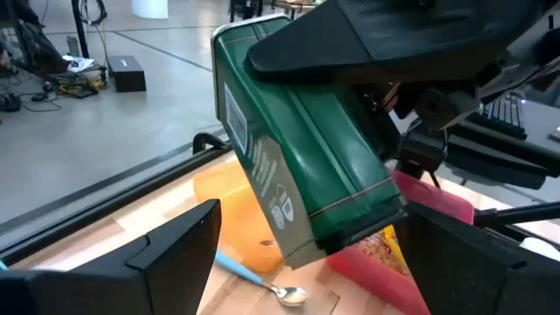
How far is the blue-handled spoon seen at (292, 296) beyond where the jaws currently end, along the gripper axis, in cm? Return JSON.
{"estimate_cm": 19.3}
